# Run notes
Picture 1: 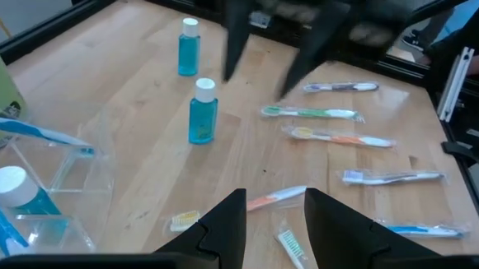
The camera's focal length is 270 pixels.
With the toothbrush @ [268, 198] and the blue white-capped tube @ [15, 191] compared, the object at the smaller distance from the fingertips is the blue white-capped tube.
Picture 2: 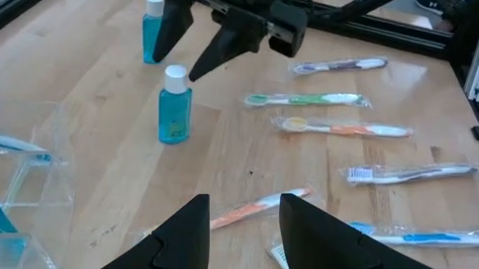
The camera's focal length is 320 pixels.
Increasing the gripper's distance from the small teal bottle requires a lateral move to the right.
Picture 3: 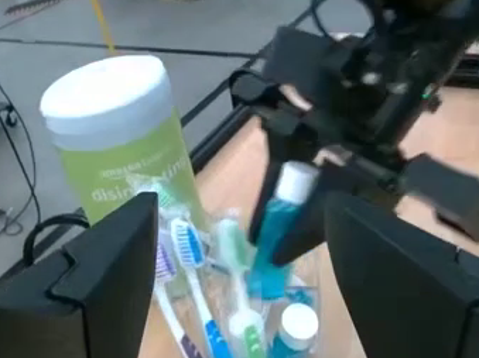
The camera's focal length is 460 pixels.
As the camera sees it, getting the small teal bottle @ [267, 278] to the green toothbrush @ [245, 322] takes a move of 1.6 centimetres to the left, 2.2 centimetres down and 1.3 centimetres back.
